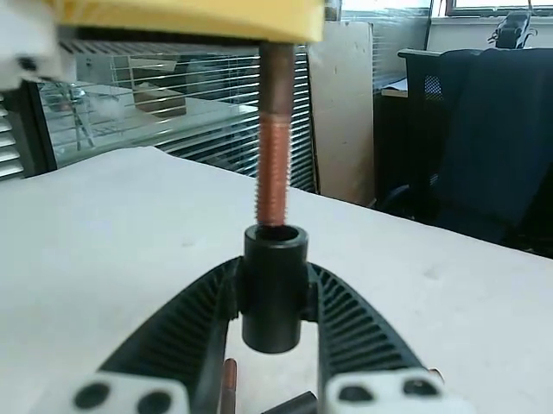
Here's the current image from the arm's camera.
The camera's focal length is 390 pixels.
Looking through the camera, the black sleeve at [276, 285] is about 12.4 cm away.
Seen from the camera, point [96, 224] lies at a depth of 51.2 cm.
Of point [249, 373] and point [216, 306], the more remote from the camera is point [249, 373].
The camera depth at point [206, 285] is 12.0 cm.
In camera coordinates, point [346, 272] has a depth of 41.2 cm.
Comparing point [509, 333] and point [491, 285], the more distant object is point [491, 285].
